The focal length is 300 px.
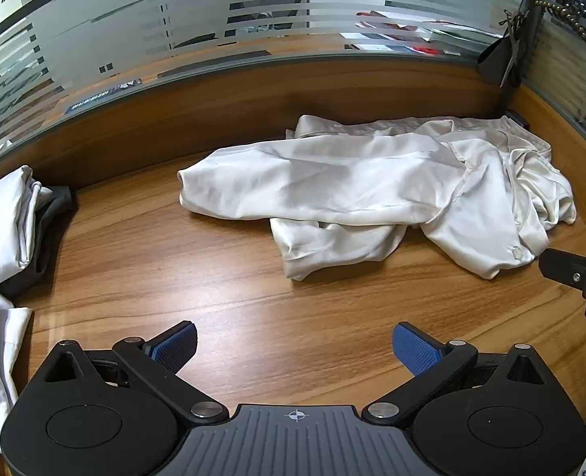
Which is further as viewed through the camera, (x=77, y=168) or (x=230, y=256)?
(x=77, y=168)

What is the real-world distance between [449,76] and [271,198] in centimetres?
42.1

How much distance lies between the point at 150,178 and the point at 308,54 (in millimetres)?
312

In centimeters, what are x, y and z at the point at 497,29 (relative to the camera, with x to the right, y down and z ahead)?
(38.5, -40.4, 37.1)

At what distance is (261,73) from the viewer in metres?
0.41

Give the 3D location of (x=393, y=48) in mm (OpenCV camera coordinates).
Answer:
(166, -320, 415)

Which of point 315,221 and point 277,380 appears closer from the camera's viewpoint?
point 277,380

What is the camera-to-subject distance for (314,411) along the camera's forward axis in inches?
2.34

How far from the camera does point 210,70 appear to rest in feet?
1.27

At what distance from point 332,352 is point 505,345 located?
0.20 meters

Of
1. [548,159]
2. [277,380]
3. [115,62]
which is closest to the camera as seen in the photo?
[277,380]

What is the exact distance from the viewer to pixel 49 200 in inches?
14.20

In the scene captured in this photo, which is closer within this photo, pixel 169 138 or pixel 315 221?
pixel 315 221

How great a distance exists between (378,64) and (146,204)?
0.42 meters

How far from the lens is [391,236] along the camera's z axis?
0.33 m

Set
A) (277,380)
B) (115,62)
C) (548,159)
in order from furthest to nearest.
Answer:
(548,159)
(115,62)
(277,380)

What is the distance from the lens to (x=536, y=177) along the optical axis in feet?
1.22

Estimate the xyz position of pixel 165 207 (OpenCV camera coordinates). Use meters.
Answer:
(-0.177, -0.044, 0.396)

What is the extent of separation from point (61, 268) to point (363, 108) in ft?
1.81

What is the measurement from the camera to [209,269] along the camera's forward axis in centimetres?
33.3

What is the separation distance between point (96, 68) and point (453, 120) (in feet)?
2.03

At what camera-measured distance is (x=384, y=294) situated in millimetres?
310

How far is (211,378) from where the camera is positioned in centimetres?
25.8
